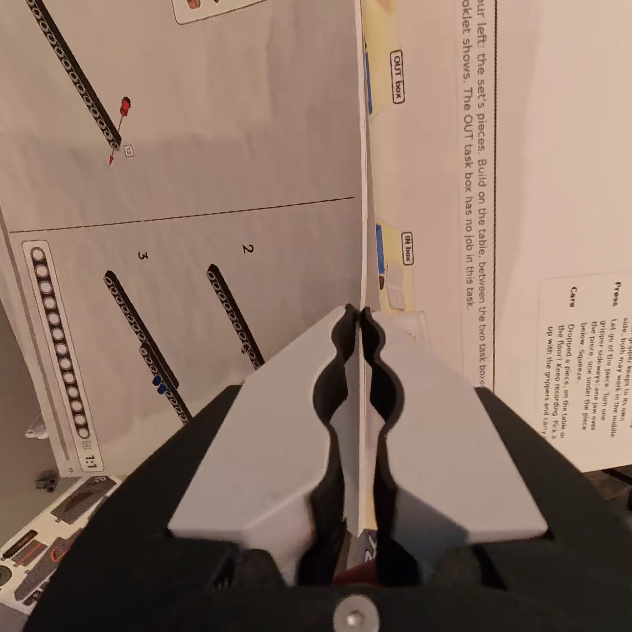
What's the distance to the spot at (462, 163) from the camera position in centimeters? Answer: 14.7 cm
From where the camera stands, is the spot at (242, 334) or the large white printed sheet at pixel (628, 183) closer? Answer: the large white printed sheet at pixel (628, 183)
Is the spot at (156, 330) or the spot at (563, 160) the nearer one? Answer: the spot at (563, 160)
